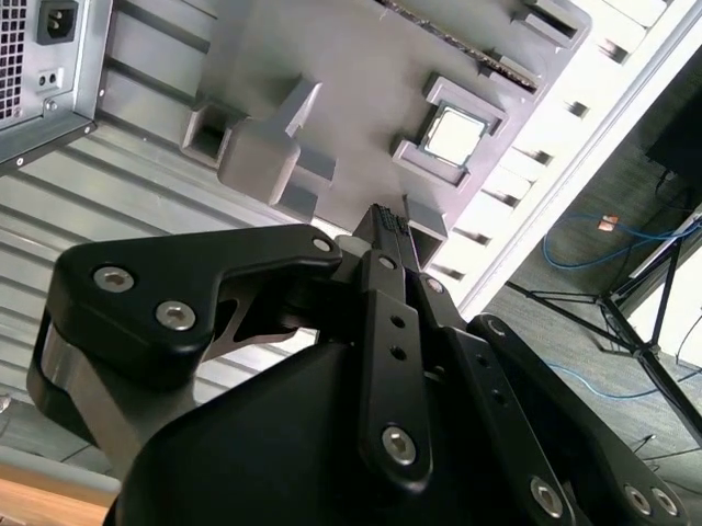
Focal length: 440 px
What distance is the point at (558, 107) from the camera at? Give it in centimeters.
31
distance the point at (658, 486) and the point at (558, 107)
Give it in centimeters.
29
depth of the point at (101, 146)
Give it in centimeters.
34
How far back from the lens is the point at (352, 290)? Give it in centimeters.
11
Camera distance of the point at (257, 25)? Give it in centimeters.
28
What's the camera depth reading for the point at (215, 34)? Give it in centimeters.
29
